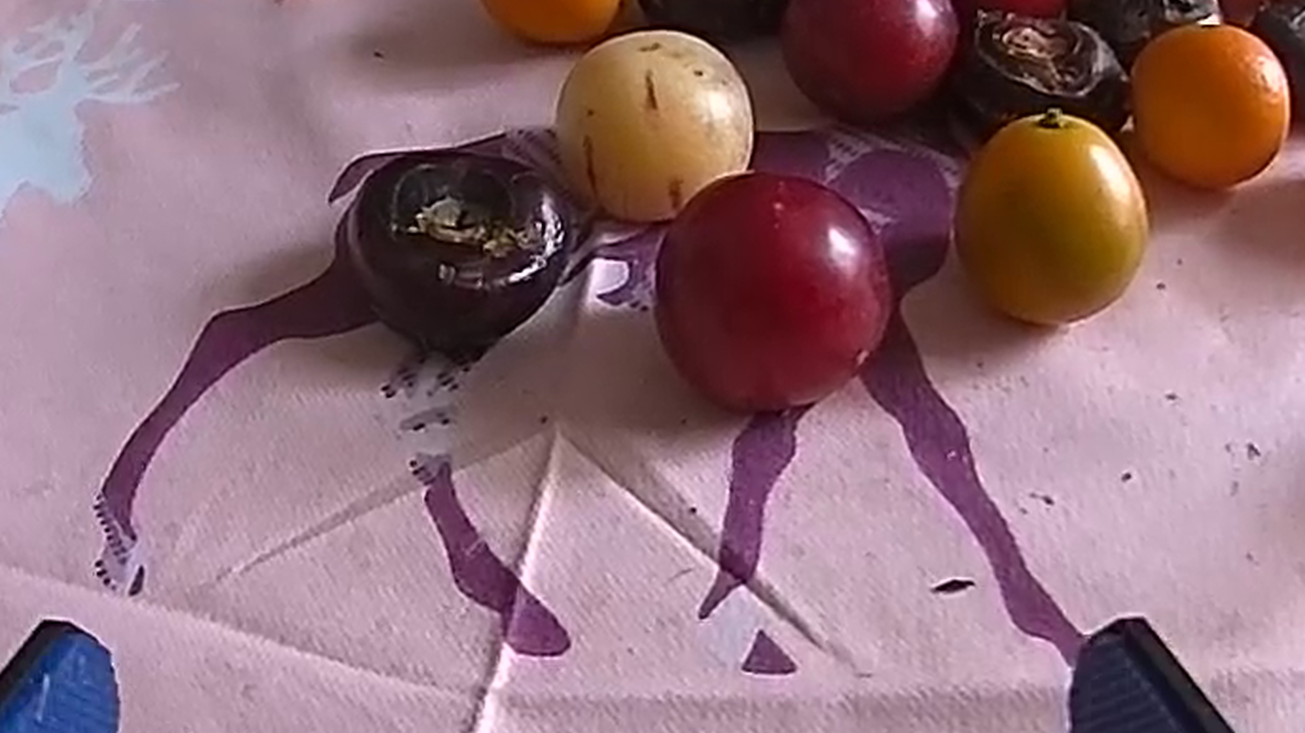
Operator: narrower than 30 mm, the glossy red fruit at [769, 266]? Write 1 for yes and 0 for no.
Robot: 0
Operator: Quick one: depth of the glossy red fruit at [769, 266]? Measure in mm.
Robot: 186 mm.
